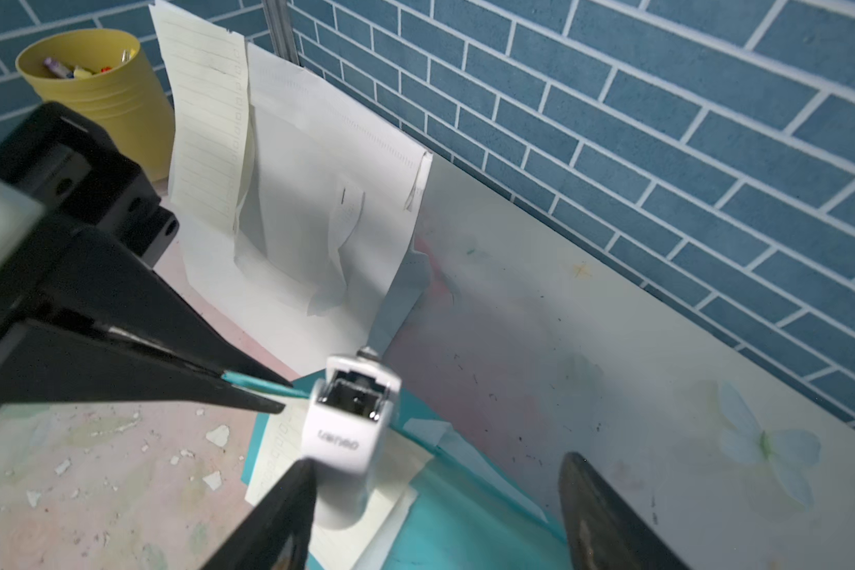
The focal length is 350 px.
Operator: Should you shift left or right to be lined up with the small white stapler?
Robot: To line up with the small white stapler, the gripper must shift left.
